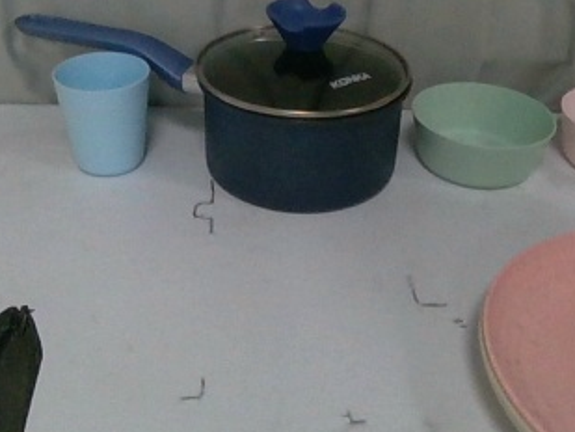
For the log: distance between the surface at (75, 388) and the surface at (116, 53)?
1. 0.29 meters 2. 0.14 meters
1. 0.29 meters
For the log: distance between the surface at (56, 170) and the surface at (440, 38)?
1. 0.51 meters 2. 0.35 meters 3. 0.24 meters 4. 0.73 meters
2. 0.35 meters
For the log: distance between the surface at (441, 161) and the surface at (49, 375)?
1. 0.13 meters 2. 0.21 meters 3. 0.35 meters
3. 0.35 meters
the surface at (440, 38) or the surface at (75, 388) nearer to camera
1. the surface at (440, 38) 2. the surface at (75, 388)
2. the surface at (75, 388)
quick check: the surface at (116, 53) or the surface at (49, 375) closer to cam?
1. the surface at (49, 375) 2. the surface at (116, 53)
1. the surface at (49, 375)
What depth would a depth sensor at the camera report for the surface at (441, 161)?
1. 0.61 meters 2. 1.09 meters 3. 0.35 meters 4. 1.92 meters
1. 0.61 meters
